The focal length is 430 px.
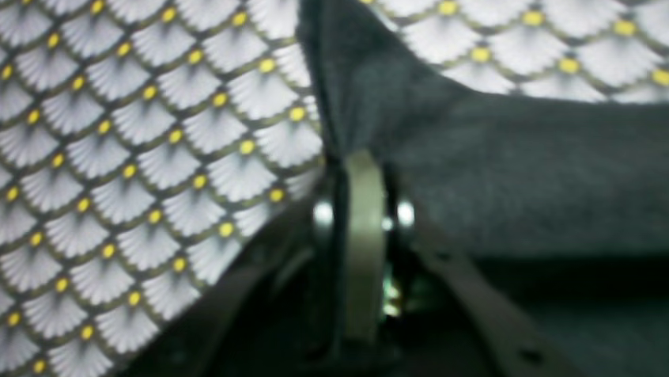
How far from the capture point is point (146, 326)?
0.203m

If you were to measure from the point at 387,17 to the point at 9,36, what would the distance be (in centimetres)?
20.1

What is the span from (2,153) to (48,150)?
1.05 inches

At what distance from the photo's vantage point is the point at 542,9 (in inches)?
7.63

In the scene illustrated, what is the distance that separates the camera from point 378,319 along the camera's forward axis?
0.097 metres

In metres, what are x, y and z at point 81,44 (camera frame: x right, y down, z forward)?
(-0.130, -0.074, 0.231)

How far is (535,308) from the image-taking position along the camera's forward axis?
0.166 metres

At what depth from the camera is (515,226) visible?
16.3cm

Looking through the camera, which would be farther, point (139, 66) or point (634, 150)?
point (139, 66)

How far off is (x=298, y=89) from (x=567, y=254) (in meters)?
0.137

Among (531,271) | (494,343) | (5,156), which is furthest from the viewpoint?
(5,156)

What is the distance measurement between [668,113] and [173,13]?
23.1 cm

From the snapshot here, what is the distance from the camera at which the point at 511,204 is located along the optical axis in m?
0.166

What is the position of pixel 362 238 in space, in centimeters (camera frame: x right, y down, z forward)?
(0.6, 1.1, 9.2)

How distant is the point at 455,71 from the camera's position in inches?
7.67

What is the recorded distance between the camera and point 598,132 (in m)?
0.171

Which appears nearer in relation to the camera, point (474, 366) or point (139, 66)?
point (474, 366)

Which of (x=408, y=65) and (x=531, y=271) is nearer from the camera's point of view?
(x=531, y=271)

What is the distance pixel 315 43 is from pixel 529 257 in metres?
0.129

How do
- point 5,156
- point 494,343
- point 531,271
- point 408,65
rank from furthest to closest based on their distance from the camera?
point 5,156 → point 408,65 → point 531,271 → point 494,343

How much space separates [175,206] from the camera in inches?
8.27

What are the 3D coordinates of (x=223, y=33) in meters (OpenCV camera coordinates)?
(-0.054, -0.075, 0.219)
